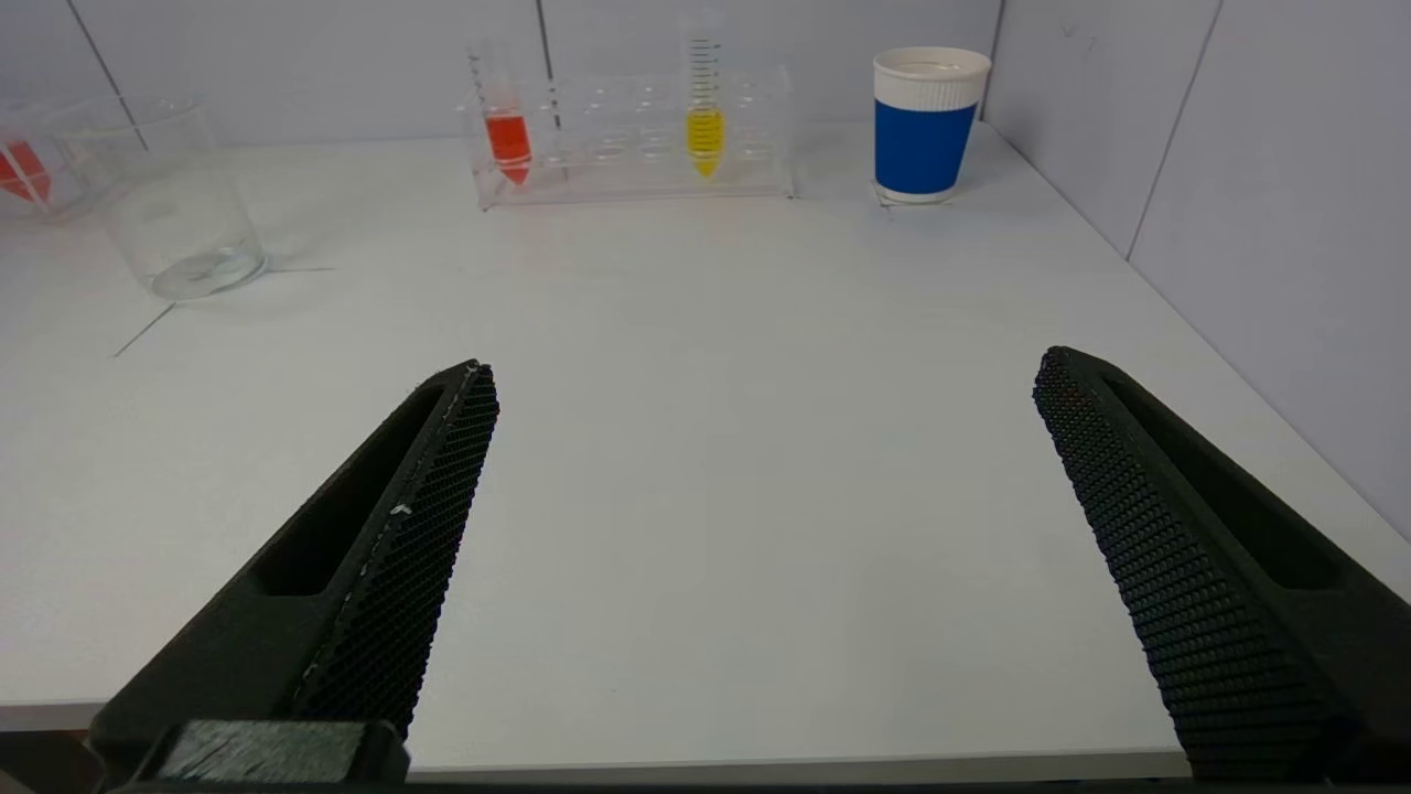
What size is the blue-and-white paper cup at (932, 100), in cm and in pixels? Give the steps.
Physical size ~ 10.7 cm
Edges: (932, 46), (932, 201)
Size in the image = 201 - 46 = 155 px
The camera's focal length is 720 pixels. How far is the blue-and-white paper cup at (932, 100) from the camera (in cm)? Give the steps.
Distance from the camera = focal length * physical size / size in the image = 720 * 10.7 / 155 = 49.7 cm
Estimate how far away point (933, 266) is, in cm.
44.4
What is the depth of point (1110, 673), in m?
0.227
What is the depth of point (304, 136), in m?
0.682
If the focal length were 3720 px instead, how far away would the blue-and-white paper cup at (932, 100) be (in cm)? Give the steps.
Distance from the camera = focal length * physical size / size in the image = 3720 * 10.7 / 155 = 256.8 cm
